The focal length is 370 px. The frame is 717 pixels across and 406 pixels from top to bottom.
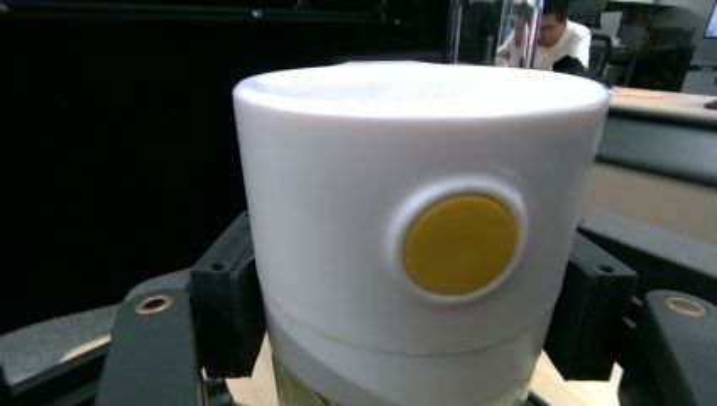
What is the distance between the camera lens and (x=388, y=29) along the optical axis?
58.12 inches

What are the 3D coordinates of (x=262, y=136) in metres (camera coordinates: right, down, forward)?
(-0.013, -0.009, 0.051)

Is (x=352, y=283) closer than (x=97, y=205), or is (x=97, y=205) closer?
(x=352, y=283)

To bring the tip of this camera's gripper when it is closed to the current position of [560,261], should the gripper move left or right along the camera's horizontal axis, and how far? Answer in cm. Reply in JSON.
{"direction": "right", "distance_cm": 2.5}

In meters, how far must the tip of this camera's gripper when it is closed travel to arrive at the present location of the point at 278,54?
1.33

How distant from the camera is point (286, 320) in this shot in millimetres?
64

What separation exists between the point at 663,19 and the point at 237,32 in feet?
16.38

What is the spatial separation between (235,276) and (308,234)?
0.02 m

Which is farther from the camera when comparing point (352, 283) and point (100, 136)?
point (100, 136)

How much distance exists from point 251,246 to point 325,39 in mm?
1448

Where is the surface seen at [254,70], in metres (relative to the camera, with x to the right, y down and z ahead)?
(-0.356, -0.457, 1.264)

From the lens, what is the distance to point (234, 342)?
0.239 ft

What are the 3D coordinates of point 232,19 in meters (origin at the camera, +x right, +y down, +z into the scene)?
(-0.398, -0.582, 1.162)

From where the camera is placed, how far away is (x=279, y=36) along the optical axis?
128.4cm

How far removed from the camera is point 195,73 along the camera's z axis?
45.33 inches

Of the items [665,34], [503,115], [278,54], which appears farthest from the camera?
[665,34]

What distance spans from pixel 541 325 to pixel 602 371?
20mm

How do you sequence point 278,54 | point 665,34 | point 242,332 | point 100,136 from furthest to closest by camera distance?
point 665,34 > point 278,54 > point 100,136 > point 242,332

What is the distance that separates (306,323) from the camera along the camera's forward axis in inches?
2.38

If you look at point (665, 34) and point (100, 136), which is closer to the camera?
point (100, 136)

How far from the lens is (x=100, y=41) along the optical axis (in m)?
0.98

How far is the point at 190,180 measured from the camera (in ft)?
4.02

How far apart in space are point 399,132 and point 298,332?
0.04 metres

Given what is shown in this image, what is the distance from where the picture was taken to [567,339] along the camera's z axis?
0.242 ft

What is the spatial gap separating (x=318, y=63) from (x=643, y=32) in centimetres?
469.2

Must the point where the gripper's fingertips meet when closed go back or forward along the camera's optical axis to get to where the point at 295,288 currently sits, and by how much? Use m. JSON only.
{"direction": "back", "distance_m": 0.053}

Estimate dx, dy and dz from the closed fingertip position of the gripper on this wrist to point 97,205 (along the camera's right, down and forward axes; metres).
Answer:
(-0.785, 0.002, 0.975)
